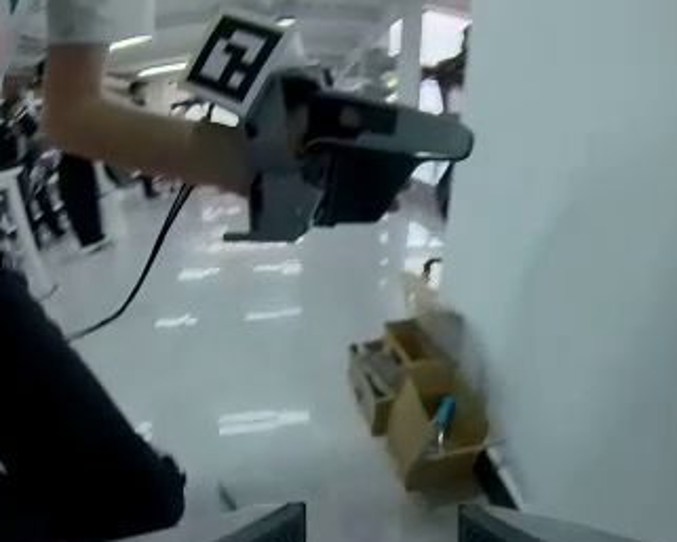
**How far is the surface at x=277, y=414 from me, looking through this camera?**
roughly 80.7 cm

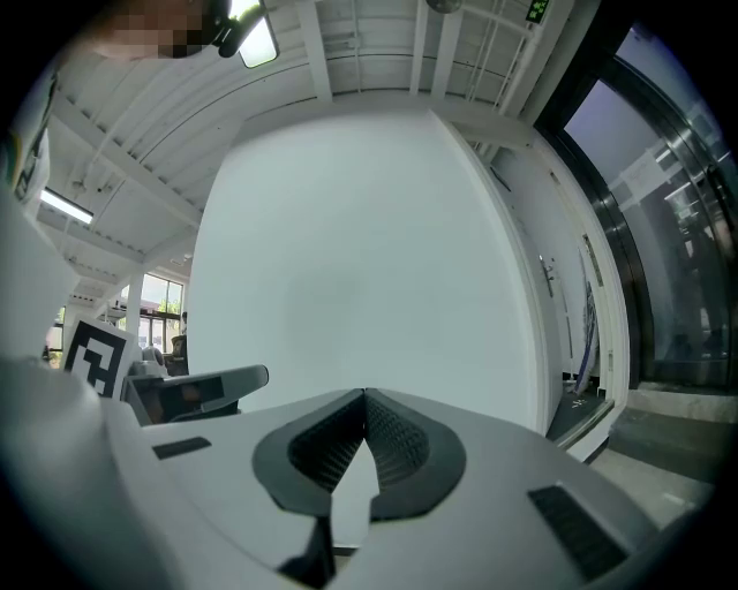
**How far is the surface at x=292, y=388 from me, looking through this camera?**
roughly 53.1 cm

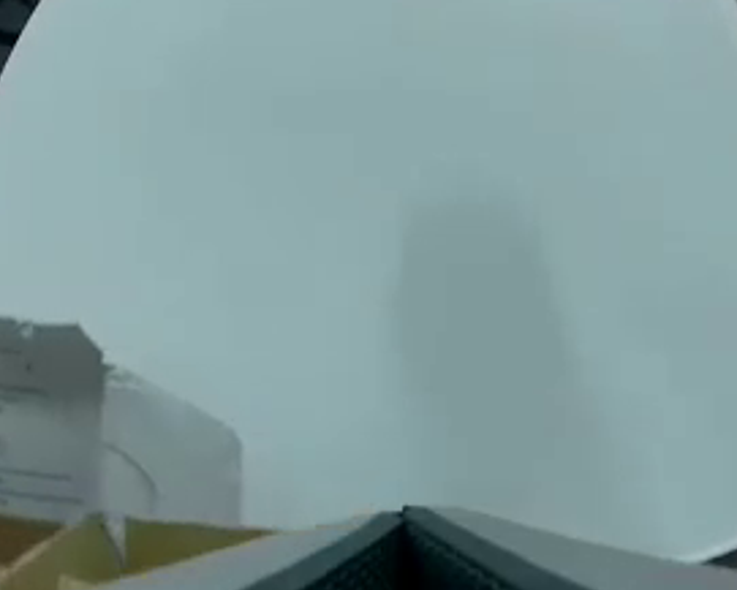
**How far is the surface at x=547, y=270 from me, looking through this camera?**
roughly 48.4 cm

